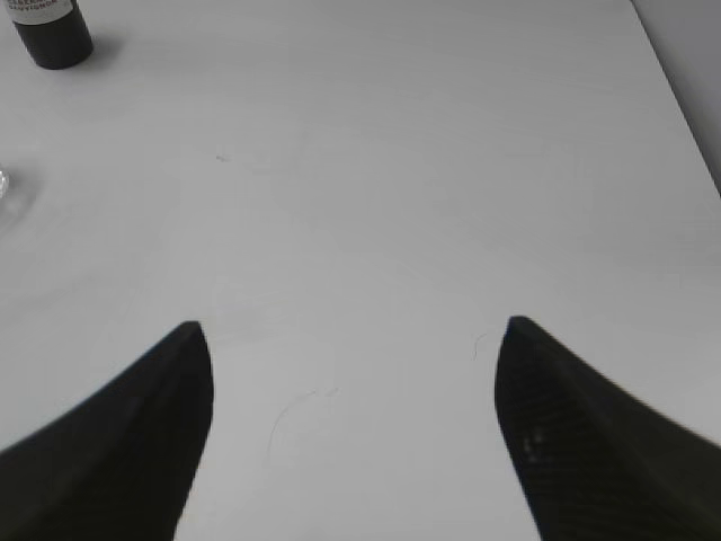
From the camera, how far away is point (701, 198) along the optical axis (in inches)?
17.18

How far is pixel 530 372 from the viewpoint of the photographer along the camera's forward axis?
4.02 inches

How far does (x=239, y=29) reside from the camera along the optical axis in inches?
22.69

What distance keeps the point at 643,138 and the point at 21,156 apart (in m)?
0.53

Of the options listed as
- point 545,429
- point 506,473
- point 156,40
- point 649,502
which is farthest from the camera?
point 156,40

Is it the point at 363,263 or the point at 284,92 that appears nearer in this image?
the point at 363,263

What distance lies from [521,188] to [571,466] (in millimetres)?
378

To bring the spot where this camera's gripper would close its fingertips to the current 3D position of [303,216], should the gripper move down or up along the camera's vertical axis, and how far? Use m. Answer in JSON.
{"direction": "up", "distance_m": 0.051}

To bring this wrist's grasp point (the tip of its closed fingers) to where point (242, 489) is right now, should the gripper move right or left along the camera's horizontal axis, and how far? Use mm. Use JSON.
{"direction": "left", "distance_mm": 65}

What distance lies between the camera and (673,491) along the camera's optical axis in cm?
6.2

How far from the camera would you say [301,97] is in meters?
0.51

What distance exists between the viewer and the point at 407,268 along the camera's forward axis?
39.7 cm

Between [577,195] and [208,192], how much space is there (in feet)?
0.96

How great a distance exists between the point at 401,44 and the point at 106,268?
35.3cm

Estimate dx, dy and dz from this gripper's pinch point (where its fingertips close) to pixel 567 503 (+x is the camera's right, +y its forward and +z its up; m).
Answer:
(0.034, -0.032, -0.015)

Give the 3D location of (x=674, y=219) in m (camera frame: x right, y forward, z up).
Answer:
(0.237, 0.424, 0.023)

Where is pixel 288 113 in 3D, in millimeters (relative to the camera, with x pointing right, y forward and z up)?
(-67, 499, 123)

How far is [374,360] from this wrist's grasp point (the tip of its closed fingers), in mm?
238

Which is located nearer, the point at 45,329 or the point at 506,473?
the point at 506,473

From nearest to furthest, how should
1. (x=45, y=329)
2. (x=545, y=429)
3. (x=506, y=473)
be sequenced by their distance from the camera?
(x=545, y=429) < (x=506, y=473) < (x=45, y=329)

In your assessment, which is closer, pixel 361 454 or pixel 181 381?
pixel 181 381

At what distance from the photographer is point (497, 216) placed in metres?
0.43

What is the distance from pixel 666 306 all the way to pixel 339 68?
35.2cm

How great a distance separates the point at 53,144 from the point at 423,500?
0.41 metres

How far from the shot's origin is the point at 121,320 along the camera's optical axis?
14.66 inches

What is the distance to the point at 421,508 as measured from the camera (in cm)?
30.3

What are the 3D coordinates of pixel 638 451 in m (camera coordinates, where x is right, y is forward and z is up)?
(0.036, 0.072, -0.026)
